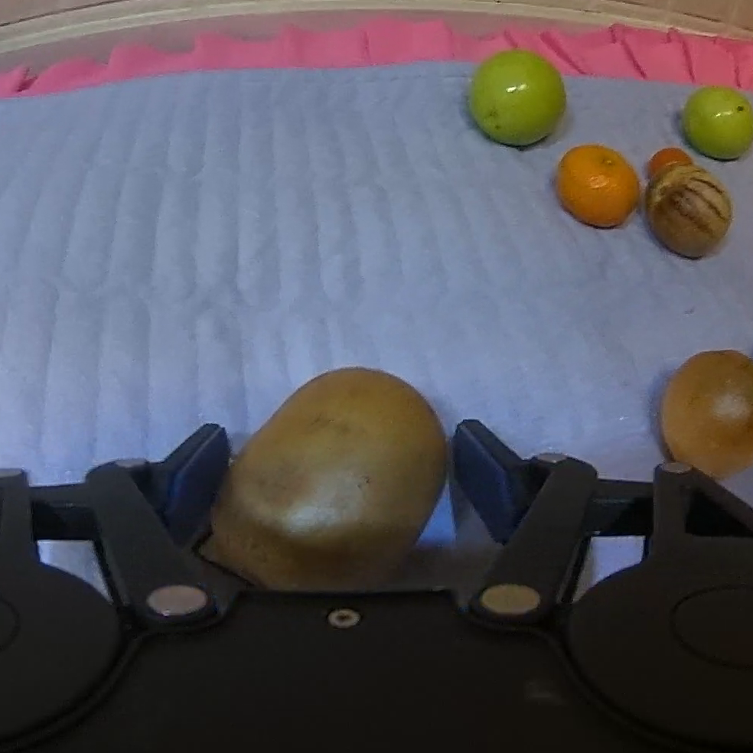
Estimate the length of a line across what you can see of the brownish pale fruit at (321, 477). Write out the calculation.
Real size ~ 4.7 cm
Edges: (250, 439), (421, 531)
Size in the image = sqrt((421 - 250)**2 + (531 - 439)**2) = 194 px
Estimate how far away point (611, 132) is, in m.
0.289
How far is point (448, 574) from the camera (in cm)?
14.6
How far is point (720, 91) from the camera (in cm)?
26.9
